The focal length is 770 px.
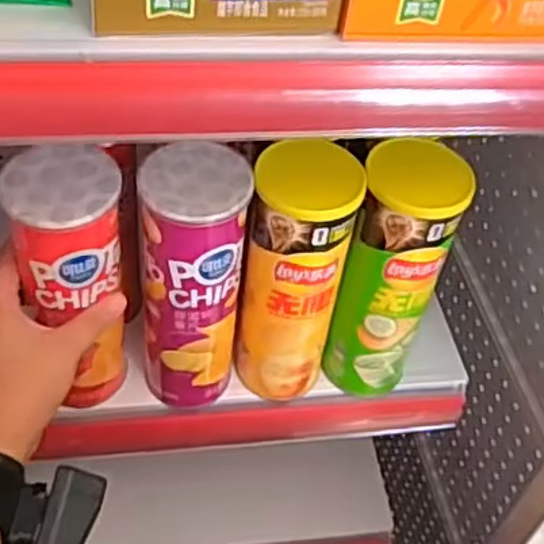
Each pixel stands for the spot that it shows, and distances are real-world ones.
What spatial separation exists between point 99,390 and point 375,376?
21.2 centimetres

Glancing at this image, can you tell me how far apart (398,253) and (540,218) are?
0.25 m

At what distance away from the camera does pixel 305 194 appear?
476 millimetres

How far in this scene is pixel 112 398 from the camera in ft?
2.02

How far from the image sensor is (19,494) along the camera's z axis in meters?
0.44

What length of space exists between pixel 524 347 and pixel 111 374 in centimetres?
40.2

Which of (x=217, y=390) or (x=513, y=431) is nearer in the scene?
(x=217, y=390)

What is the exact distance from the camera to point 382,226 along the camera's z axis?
493 mm

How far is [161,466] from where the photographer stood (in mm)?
793

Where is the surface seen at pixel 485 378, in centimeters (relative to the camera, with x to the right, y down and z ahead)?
(22.7, 11.0, 84.3)

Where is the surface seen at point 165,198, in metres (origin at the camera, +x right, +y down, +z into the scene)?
(-0.063, -0.044, 0.451)

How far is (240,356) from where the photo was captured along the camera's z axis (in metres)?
0.61

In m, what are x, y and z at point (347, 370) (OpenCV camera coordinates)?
(0.058, 0.073, 0.609)

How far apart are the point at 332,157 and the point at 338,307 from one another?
0.449ft

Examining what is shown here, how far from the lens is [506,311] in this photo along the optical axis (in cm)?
78.8

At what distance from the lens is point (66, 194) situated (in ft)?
1.49

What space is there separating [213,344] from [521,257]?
1.115ft

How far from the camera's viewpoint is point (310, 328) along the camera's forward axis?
1.859 feet

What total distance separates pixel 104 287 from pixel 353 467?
1.580ft
